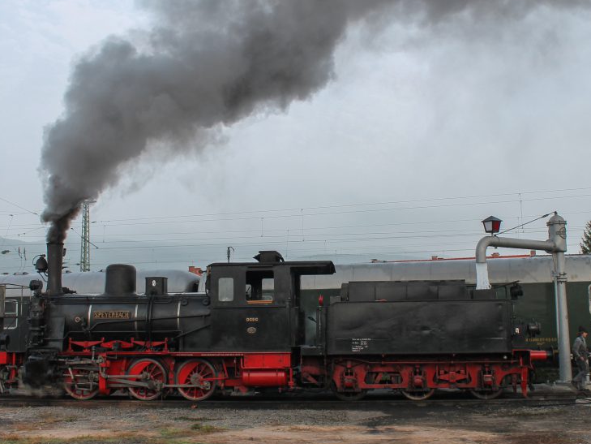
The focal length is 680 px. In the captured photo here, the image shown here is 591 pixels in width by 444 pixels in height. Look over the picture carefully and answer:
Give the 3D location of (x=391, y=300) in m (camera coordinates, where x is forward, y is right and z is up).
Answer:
(12.88, 1.84, -1.51)

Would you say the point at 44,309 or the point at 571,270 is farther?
the point at 571,270

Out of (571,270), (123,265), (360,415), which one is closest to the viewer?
(360,415)

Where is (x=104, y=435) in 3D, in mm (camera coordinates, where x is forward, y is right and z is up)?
(9802, -2756, -3088)

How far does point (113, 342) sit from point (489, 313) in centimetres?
716

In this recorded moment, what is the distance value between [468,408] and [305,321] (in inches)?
140

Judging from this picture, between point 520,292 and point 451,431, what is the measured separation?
12.0 feet

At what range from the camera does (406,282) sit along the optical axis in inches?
514

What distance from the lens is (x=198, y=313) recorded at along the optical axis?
12.9m

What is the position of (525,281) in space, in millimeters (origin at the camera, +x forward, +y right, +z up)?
(16407, 5616, -1447)

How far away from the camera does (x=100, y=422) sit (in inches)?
434

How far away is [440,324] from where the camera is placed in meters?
12.5

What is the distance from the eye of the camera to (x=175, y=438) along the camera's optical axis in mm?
9515

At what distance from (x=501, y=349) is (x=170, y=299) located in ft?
20.6

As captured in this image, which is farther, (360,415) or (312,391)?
(312,391)

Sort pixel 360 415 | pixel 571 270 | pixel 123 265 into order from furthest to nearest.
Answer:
pixel 571 270, pixel 123 265, pixel 360 415

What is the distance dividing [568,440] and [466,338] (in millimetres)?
3568

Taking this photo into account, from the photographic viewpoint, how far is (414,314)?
41.1ft

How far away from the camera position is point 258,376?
1258 centimetres

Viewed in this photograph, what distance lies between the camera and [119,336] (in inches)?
521

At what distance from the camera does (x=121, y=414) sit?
1178cm

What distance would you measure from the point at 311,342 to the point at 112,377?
12.9ft

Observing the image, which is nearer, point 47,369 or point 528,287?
point 47,369
